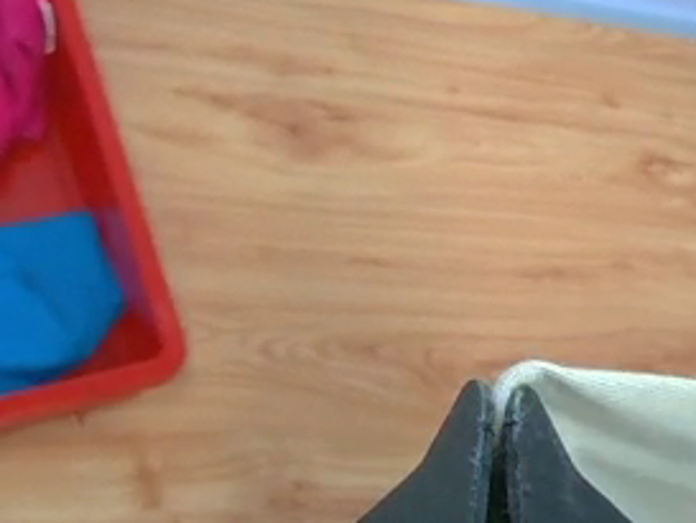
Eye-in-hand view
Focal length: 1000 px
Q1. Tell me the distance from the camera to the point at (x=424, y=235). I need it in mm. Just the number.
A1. 749

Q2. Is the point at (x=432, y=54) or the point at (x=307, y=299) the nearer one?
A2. point at (x=307, y=299)

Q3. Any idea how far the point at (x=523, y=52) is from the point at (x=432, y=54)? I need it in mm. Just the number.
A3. 87

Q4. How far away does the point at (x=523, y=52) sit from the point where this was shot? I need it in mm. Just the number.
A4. 855

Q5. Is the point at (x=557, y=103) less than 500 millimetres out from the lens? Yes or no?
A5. no

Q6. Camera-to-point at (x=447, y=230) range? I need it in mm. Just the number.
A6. 756

